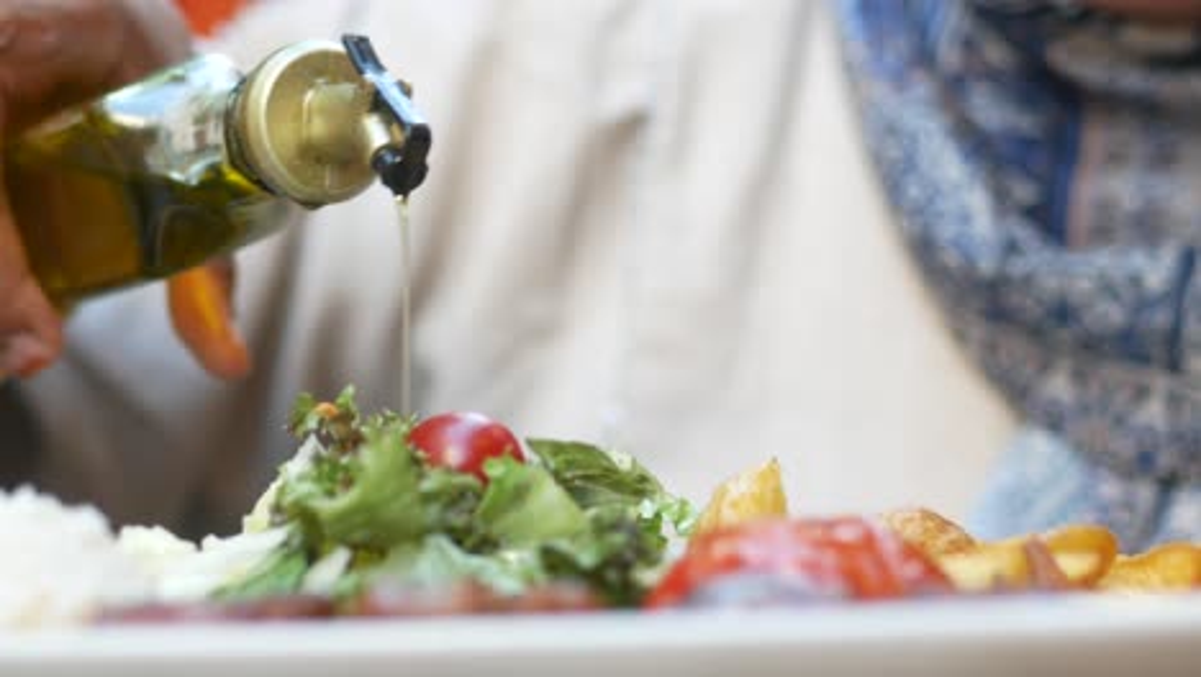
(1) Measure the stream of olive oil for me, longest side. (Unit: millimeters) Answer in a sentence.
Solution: Along its longest axis, the stream of olive oil measures 43mm.
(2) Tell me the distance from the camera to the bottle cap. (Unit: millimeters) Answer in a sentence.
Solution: The bottle cap sits 533mm from the camera.
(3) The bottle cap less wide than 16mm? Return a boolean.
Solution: false
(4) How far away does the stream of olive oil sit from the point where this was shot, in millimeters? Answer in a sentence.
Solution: The distance from the camera to the stream of olive oil comes out to 530mm.
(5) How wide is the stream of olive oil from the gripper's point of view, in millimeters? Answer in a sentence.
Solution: The span of the stream of olive oil from edge to edge is 2mm.
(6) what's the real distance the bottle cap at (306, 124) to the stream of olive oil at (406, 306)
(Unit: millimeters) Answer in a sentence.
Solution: The bottle cap at (306, 124) and the stream of olive oil at (406, 306) are 42mm apart.
